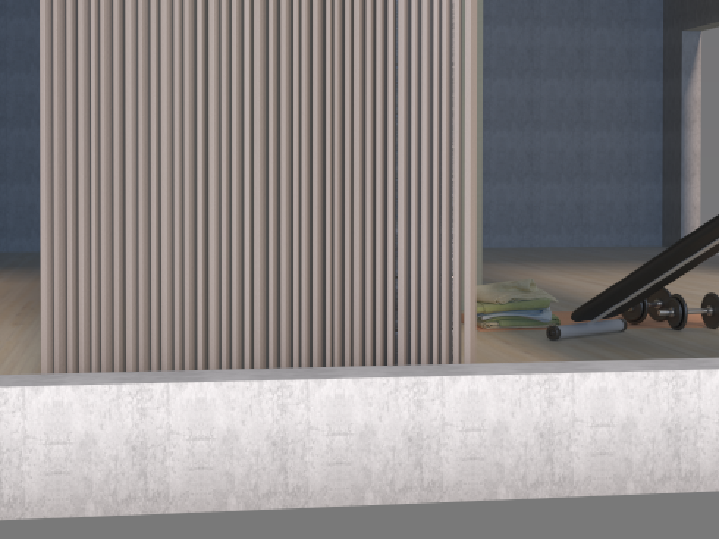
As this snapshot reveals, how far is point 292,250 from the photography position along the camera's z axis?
3.38 metres

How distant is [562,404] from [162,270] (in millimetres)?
1059

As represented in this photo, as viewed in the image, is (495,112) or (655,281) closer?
(655,281)

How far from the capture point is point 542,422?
3265 millimetres

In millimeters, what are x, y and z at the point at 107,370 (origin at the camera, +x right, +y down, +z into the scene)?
(-634, 254, 3297)

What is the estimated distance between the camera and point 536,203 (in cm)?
1255

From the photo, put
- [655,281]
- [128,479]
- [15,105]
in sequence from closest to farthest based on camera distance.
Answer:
1. [128,479]
2. [655,281]
3. [15,105]

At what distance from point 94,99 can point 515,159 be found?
31.3 ft

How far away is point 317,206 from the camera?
3.34 meters

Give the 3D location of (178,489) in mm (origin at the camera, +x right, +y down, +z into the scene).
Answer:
(-431, 522, 3129)

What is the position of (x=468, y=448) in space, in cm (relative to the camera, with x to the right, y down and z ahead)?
(27, 44, 324)

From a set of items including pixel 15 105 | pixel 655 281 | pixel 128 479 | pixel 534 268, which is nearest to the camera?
pixel 128 479

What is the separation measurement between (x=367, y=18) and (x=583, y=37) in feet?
31.3

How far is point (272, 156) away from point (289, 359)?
1.72 feet

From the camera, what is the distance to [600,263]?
10.5m

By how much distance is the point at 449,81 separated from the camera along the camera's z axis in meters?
3.40

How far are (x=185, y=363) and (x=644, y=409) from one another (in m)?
1.16

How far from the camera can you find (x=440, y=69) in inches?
134

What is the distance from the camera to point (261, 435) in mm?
3152

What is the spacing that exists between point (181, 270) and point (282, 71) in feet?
1.87

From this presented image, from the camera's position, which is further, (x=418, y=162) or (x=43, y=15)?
(x=418, y=162)

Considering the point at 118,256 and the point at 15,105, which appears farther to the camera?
the point at 15,105

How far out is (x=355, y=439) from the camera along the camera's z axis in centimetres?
319
